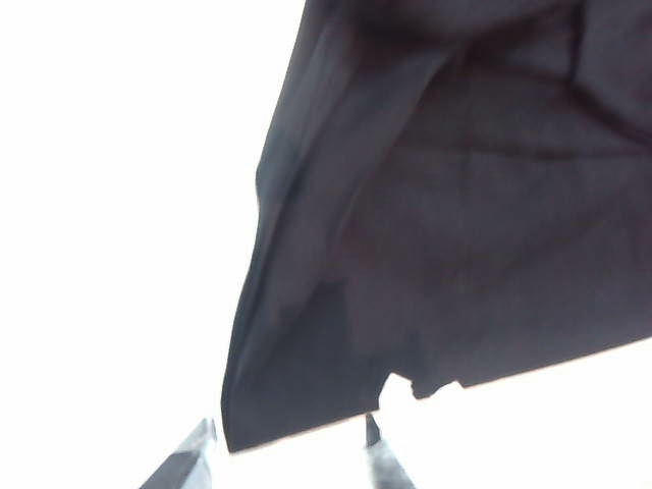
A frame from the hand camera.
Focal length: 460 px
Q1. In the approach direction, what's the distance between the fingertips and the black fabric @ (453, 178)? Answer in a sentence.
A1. In the gripper's forward direction, the gap from the tips to the black fabric @ (453, 178) measures 163 millimeters.

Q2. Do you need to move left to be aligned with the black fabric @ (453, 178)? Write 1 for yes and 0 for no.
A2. 0

